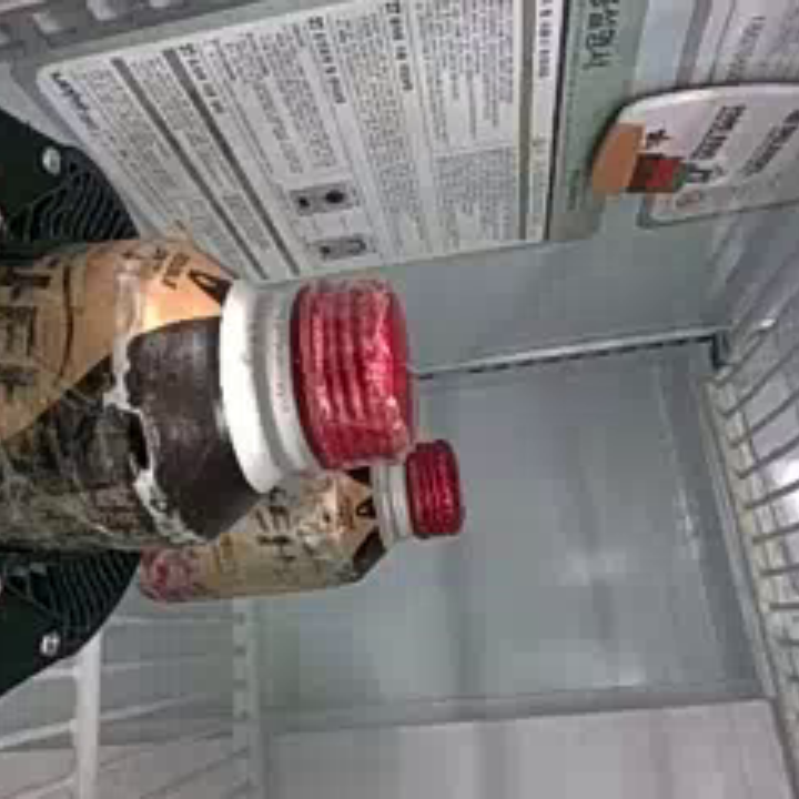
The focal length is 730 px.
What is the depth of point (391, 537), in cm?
27.2
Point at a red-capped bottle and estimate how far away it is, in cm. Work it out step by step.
Location: (314, 537)
Opposite edges: (142, 587), (461, 491)
Size in pixels = √((461 - 142)² + (587 - 491)²) = 333 px
True size ≈ 12.6 cm
Distance = focal length · true size / size in pixels = 730 · 12.6 / 333 = 27.6 cm
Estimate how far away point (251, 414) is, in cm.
11.6
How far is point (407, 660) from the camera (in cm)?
41.0
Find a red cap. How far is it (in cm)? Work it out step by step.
Location: (354, 384)
Opposite edges: (342, 285), (362, 460)
Size in pixels = √((362 - 342)² + (460 - 285)²) = 176 px
True size ≈ 3.1 cm
Distance = focal length · true size / size in pixels = 730 · 3.1 / 176 = 12.9 cm
